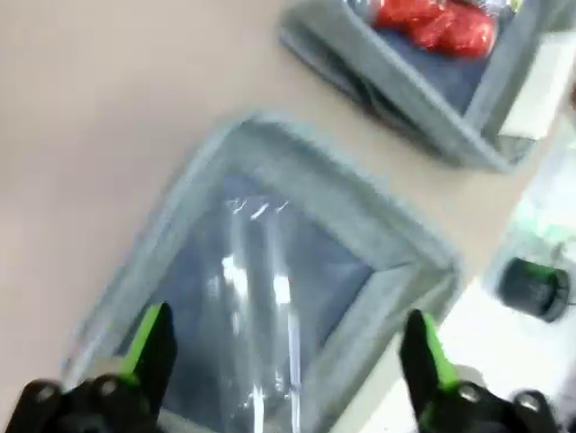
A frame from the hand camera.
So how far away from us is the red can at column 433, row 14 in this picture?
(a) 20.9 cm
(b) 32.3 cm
(b)
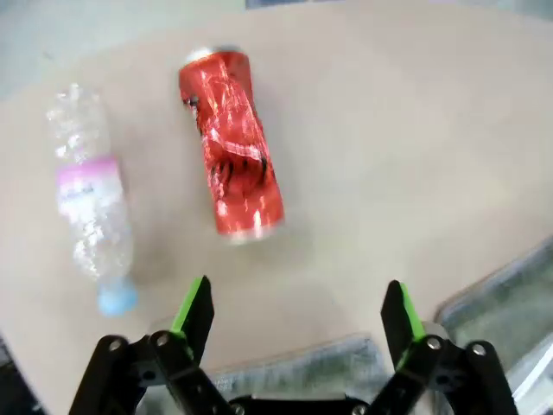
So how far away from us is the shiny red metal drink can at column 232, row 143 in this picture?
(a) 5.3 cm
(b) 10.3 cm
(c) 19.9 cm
(c)
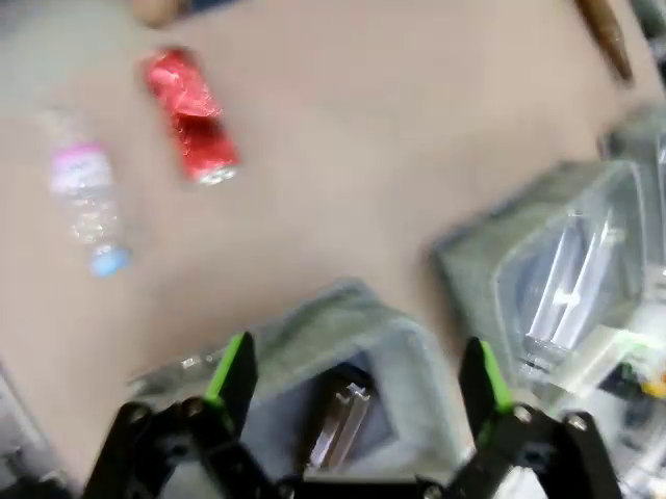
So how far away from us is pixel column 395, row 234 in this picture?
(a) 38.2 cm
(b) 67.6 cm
(a)
